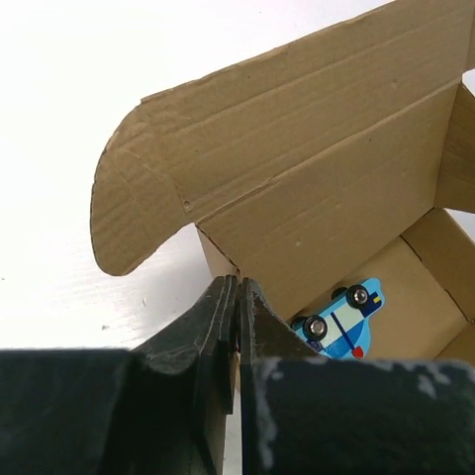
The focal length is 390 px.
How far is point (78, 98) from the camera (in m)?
0.299
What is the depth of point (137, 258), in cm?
13.5
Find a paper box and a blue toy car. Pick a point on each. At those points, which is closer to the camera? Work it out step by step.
Paper box: pixel (315, 158), depth: about 16.5 cm
Blue toy car: pixel (337, 332), depth: about 24.9 cm
Compare the depths: 16.5 < 24.9
Closer to the camera: paper box
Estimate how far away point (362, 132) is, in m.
0.176
